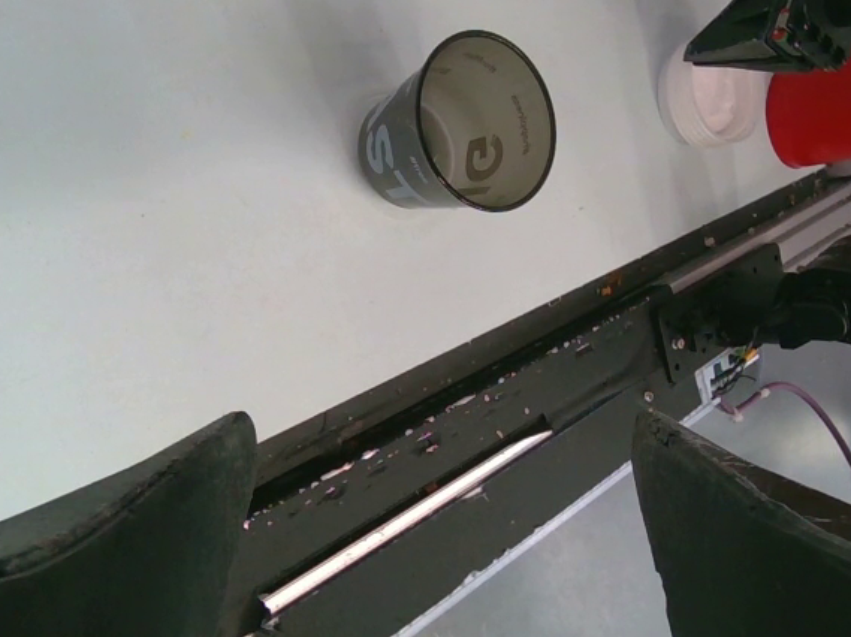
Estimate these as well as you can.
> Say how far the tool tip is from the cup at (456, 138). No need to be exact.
approx. 29cm
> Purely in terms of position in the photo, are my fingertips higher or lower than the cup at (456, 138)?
lower
